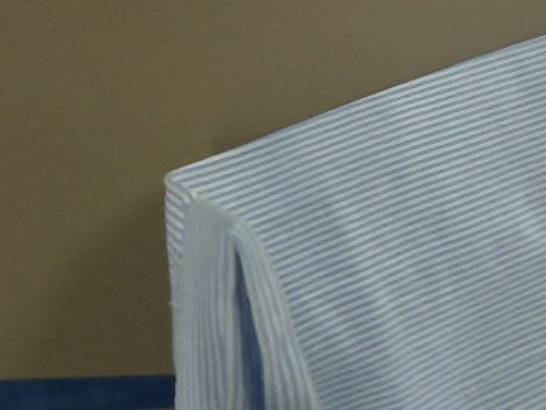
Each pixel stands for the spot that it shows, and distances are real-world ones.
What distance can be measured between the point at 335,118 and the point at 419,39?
4.3cm

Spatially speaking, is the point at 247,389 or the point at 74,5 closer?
the point at 247,389

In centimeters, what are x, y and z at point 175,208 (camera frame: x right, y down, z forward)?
(-3.0, 0.1, 21.2)

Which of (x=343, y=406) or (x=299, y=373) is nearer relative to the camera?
(x=299, y=373)

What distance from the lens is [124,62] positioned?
0.22 metres

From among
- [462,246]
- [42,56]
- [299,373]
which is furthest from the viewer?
[462,246]

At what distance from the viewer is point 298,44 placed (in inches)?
9.03

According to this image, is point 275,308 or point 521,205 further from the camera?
point 521,205

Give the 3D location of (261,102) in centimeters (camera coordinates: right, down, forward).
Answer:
(-0.4, -3.3, 22.5)

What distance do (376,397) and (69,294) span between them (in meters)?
0.10

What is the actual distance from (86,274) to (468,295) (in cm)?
12.5

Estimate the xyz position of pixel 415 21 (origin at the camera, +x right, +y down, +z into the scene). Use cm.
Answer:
(5.0, -6.4, 24.0)

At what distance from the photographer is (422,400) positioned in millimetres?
229

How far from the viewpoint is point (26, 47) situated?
0.687 ft

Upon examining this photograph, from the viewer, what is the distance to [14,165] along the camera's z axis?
20.7 cm

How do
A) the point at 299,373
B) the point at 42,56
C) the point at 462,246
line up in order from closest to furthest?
the point at 299,373, the point at 42,56, the point at 462,246

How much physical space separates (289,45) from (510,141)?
86 millimetres

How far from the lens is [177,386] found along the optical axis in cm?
19.5

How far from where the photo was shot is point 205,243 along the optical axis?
19.4 centimetres

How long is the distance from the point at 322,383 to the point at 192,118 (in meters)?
0.09

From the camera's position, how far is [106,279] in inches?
8.29

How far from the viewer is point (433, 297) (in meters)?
0.23

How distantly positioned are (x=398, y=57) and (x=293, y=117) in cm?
4.4
